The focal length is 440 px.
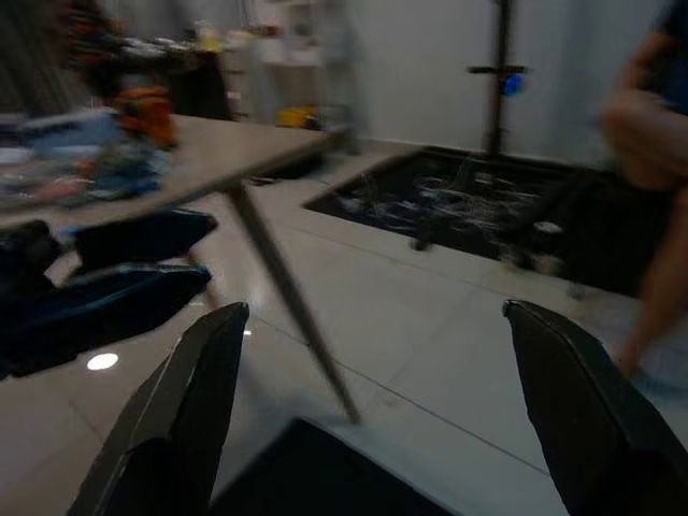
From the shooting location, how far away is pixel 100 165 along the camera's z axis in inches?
26.24

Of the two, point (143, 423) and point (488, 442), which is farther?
point (488, 442)

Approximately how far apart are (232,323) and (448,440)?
0.972m

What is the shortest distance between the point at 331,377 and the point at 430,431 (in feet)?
0.828

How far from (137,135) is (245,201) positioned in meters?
0.309

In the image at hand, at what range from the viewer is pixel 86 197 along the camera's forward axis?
0.618m

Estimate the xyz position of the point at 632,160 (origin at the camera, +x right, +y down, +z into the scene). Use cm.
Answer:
(65.7, -20.9, 99.7)

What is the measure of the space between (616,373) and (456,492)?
2.997ft

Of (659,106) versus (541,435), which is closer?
(541,435)

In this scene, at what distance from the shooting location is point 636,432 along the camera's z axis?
65 mm

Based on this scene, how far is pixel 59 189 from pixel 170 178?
16.0cm

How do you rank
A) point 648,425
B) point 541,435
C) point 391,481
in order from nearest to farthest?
point 648,425
point 541,435
point 391,481

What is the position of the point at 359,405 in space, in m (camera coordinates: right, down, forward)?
(0.036, 0.374, 1.062)

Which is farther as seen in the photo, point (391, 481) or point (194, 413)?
point (391, 481)

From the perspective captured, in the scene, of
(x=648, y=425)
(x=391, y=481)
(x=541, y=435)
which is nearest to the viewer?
(x=648, y=425)

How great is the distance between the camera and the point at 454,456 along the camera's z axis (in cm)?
91.7

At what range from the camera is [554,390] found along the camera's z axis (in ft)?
0.283

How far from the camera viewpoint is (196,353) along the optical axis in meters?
0.082

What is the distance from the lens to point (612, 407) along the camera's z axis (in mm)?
70

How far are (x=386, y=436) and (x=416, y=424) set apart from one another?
7.5 centimetres

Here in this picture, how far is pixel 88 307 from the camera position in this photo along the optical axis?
0.576 feet

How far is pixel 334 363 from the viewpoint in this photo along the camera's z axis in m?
0.964

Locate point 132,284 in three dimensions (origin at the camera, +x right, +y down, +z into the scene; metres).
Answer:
(-0.078, 0.012, 0.161)
